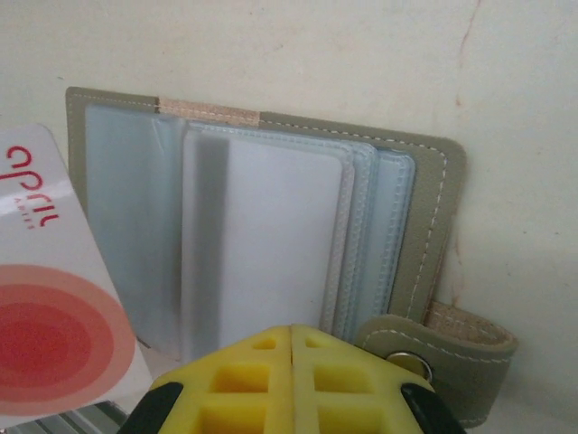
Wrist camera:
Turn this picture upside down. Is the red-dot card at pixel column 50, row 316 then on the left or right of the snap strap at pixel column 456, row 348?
right
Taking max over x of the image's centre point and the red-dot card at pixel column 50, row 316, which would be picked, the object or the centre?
the centre
